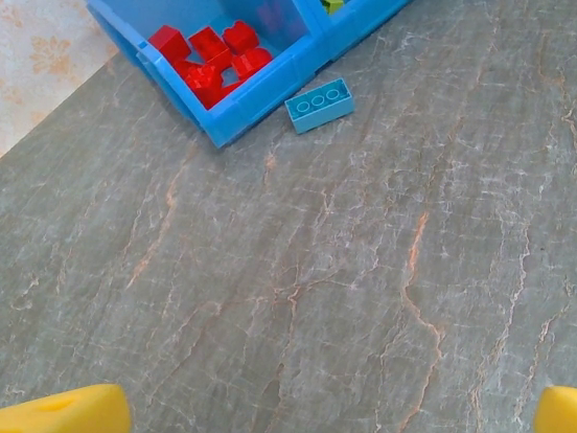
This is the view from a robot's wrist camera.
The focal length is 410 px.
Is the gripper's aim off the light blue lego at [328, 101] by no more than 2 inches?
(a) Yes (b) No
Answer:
a
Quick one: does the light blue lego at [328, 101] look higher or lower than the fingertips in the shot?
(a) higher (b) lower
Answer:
a
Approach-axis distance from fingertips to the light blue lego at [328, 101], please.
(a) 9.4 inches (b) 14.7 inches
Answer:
b
